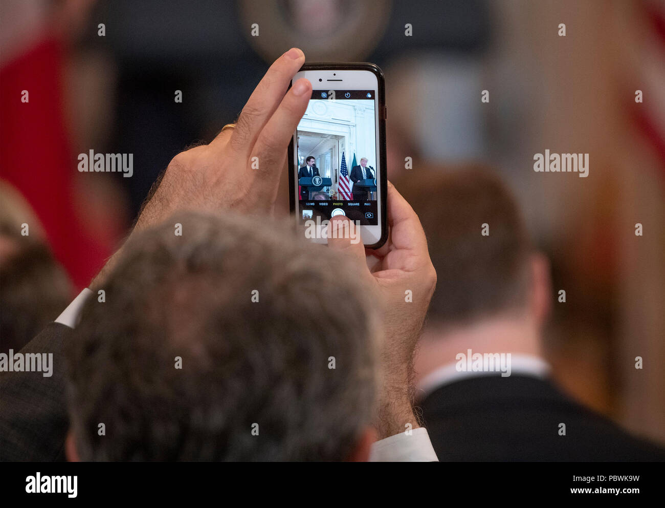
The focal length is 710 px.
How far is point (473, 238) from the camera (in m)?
0.67
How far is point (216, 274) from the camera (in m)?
0.34
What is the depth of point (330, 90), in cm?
54.0
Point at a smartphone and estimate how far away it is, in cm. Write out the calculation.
Pixel: (340, 153)
Opposite edges: (326, 242), (343, 64)
Apparent span = √((343 - 326)² + (242 - 64)²) = 179 px
True span ≈ 13.5 cm
Distance = focal length × true span / apparent span = 710 × 13.5 / 179 = 53.5 cm
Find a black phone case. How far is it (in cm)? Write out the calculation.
Pixel: (381, 138)
Opposite edges: (349, 62), (366, 247)
Apparent span = √((366 - 349)² + (247 - 62)²) = 186 px
True span ≈ 14.1 cm
Distance = focal length × true span / apparent span = 710 × 14.1 / 186 = 53.8 cm
